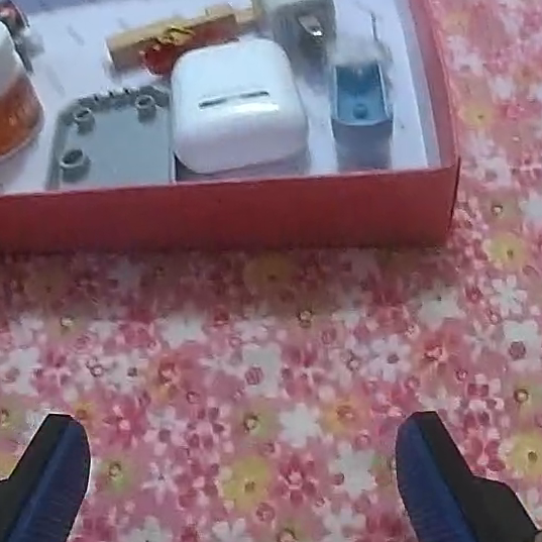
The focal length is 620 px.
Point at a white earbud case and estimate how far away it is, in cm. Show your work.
Position in the image: (240, 107)
Edge pixels: (172, 111), (301, 100)
Span in the image = sqrt((301 - 172)^2 + (111 - 100)^2) = 129 px
Real span: about 4.1 cm
Depth = focal length * real span / span in the image = 620 * 4.1 / 129 = 19.7 cm
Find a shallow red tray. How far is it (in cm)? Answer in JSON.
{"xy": [84, 218], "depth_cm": 17.3}
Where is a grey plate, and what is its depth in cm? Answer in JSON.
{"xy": [109, 142], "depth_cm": 21.3}
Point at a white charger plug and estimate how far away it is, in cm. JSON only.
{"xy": [296, 11], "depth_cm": 21.7}
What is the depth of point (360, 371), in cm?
15.5
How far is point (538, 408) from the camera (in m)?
0.140
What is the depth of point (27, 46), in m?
0.266
